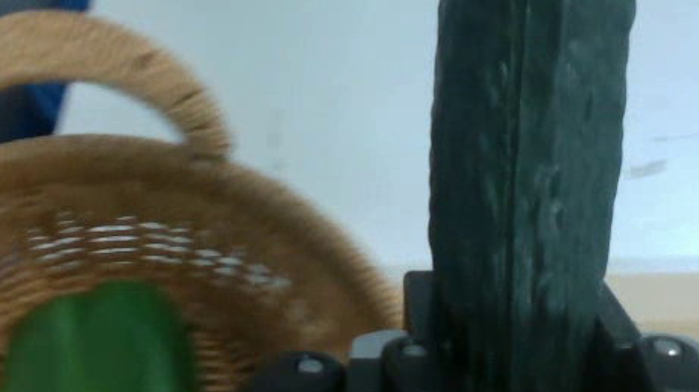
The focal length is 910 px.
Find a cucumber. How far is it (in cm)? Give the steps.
Location: (542, 112)
Edges: (432, 107), (622, 126)
Span in the image = √((622 - 432)² + (126 - 107)²) = 191 px
Real span ≈ 2.9 cm
Depth = focal length × real span / span in the image = 910 × 2.9 / 191 = 13.8 cm
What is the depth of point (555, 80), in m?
0.135
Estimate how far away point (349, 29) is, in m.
0.485
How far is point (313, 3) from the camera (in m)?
0.498
